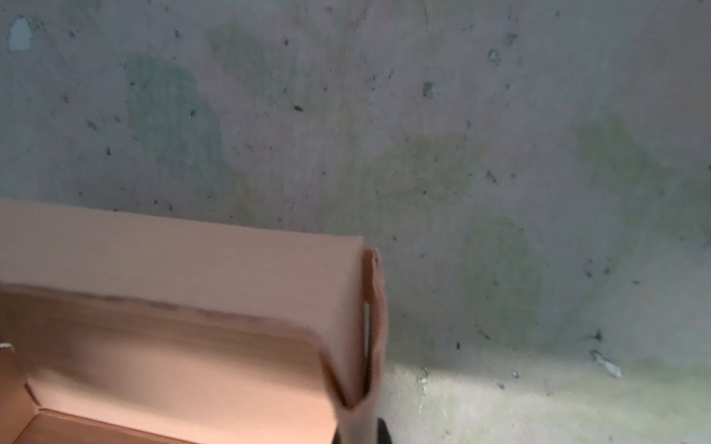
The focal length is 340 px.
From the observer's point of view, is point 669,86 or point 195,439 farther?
point 195,439

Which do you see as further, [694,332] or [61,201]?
[61,201]

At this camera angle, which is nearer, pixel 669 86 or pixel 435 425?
pixel 669 86

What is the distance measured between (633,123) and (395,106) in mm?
68

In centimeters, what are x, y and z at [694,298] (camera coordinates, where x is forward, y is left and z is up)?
(10.2, -10.3, -2.2)

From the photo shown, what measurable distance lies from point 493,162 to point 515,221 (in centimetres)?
1.9

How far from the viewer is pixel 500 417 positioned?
0.12 metres

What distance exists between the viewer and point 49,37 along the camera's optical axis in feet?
0.41

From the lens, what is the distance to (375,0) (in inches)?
4.19

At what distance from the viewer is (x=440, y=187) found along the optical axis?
0.11 meters

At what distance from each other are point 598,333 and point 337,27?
0.12 m

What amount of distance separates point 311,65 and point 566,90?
0.08m

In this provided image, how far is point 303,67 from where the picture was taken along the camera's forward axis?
4.43 inches

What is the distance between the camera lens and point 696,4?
9.3 centimetres

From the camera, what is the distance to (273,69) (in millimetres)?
114

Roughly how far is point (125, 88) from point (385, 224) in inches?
4.03

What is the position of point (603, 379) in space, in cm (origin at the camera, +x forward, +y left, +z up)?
(10.9, -8.2, -4.9)

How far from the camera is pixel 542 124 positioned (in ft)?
0.34

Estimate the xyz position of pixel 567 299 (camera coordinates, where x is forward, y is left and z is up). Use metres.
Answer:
(0.108, -0.068, -0.023)

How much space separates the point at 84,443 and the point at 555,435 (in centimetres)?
18.8

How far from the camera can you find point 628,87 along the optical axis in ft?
0.32
